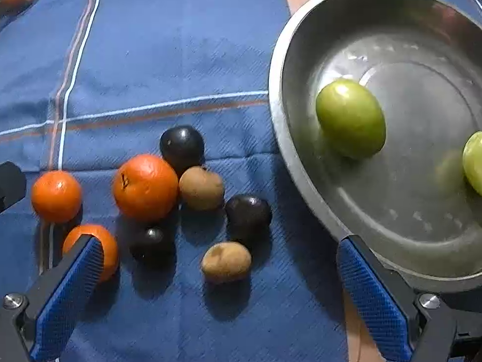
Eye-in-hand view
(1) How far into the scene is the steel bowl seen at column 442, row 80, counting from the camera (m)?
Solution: That's 0.19 m.
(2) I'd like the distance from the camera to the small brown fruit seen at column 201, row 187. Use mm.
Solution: About 168 mm from the camera.
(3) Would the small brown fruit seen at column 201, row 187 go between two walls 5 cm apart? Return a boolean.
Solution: True
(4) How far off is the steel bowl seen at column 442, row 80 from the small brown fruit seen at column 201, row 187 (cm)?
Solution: Straight line: 21 cm.
